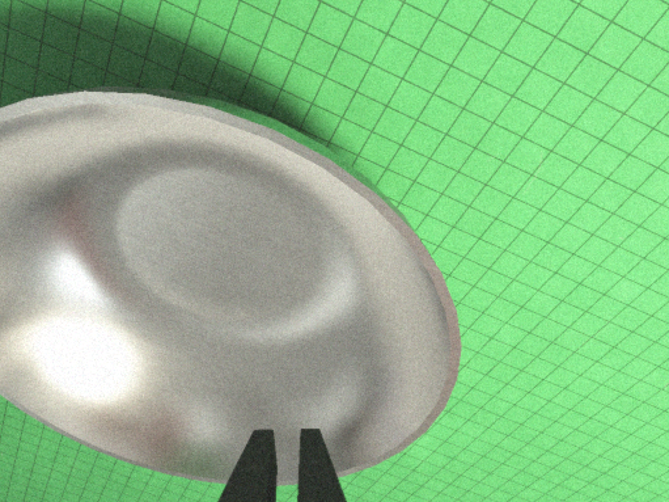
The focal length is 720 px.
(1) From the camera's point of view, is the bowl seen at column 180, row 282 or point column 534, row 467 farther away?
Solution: Of the two, point column 534, row 467 and the bowl seen at column 180, row 282, the farther is point column 534, row 467.
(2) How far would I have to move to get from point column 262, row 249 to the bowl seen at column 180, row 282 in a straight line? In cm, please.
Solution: Point column 262, row 249 and the bowl seen at column 180, row 282 are 3.7 centimeters apart.
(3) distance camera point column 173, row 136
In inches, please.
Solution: Looking through the camera, point column 173, row 136 is about 8.2 inches away.
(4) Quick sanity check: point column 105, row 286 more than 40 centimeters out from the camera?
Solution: Nope.
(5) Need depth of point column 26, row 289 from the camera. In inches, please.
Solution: From the viewpoint of this photo, point column 26, row 289 is 9.6 inches away.
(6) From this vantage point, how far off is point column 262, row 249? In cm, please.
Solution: From where the picture was taken, point column 262, row 249 is about 23.8 centimeters away.
